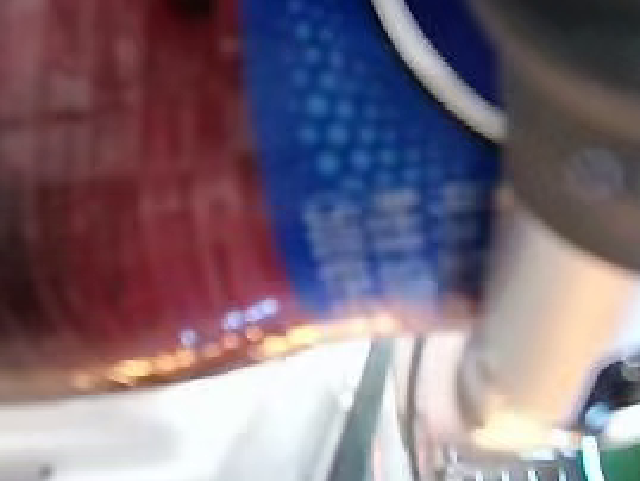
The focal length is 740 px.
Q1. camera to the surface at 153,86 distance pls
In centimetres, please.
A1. Maybe 7.9 cm.

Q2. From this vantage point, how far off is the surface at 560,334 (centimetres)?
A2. 8.2 cm, roughly.

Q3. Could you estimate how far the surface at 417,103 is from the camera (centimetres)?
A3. Looks like 7.6 cm.

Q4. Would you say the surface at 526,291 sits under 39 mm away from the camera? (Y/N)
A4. N

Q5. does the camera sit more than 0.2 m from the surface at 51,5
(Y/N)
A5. N

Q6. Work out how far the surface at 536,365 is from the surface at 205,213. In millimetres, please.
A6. Approximately 43 mm.

